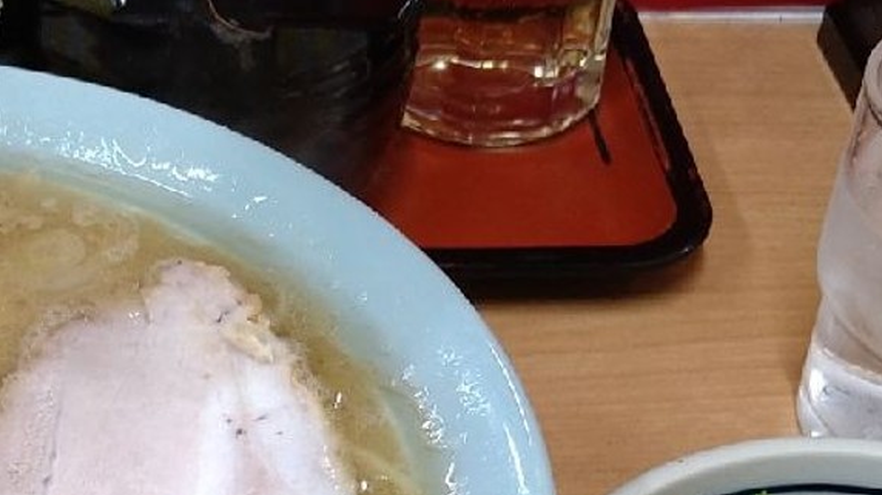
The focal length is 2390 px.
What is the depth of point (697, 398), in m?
0.456
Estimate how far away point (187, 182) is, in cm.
41.4
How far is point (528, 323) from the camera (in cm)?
46.5
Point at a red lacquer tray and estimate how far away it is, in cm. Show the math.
Pixel: (558, 190)
Edges: (401, 227), (688, 154)
Apparent size = sqrt((688 - 401)^2 + (227 - 154)^2) = 296 px
Real size: about 6.0 cm
Depth = focal length * real size / apparent size = 2390 * 6.0 / 296 = 48.4 cm
